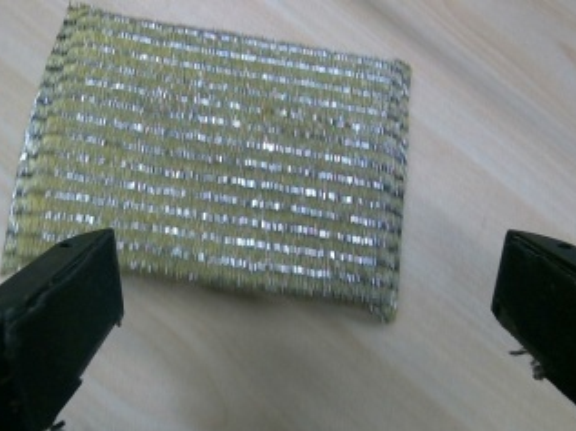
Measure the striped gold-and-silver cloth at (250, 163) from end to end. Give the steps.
Real size ≈ 13.3 cm
Endpoints: (25, 136), (404, 183)
Size in the image = sqrt((404 - 25)^2 + (183 - 136)^2) = 382 px
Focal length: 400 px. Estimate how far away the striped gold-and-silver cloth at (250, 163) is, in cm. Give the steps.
Depth = focal length * real size / size in the image = 400 * 13.3 / 382 = 13.9 cm
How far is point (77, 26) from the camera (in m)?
0.146
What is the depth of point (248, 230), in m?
0.132
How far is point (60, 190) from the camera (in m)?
0.128
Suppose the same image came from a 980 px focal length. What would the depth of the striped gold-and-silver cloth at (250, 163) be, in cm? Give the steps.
Depth = focal length * real size / size in the image = 980 * 13.3 / 382 = 34.1 cm
